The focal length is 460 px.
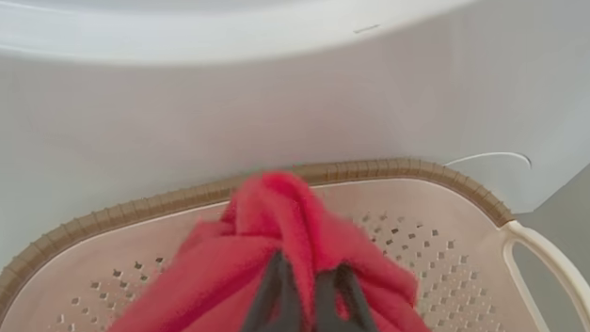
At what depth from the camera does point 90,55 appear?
0.546 feet

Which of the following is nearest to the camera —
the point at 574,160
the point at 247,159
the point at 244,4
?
the point at 244,4

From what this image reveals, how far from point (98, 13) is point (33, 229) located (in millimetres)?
134

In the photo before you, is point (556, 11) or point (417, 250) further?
point (417, 250)

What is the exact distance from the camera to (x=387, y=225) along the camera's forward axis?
0.283 metres

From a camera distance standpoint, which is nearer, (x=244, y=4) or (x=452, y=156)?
(x=244, y=4)

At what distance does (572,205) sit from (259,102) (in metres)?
0.372

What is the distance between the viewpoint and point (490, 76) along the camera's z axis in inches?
8.51

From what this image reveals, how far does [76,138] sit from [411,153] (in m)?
0.169

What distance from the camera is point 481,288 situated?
26.3 cm

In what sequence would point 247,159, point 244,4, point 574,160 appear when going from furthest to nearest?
point 574,160
point 247,159
point 244,4

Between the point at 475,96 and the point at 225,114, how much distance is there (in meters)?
0.124

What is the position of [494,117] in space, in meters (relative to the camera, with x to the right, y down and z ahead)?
(0.110, -0.027, 0.247)

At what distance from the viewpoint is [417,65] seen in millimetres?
200

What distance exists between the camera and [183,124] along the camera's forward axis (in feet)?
0.661

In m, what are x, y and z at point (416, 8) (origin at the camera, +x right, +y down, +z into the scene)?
(0.049, -0.063, 0.183)

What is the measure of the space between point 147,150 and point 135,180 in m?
0.023

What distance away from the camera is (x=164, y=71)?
0.178 m

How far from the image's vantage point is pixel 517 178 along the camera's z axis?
1.070ft

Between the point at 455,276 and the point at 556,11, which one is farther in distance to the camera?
the point at 455,276

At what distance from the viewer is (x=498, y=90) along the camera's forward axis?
22.6 centimetres

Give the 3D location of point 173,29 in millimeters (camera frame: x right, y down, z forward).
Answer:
(-45, -50, 174)

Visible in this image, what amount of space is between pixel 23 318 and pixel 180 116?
12.9 centimetres
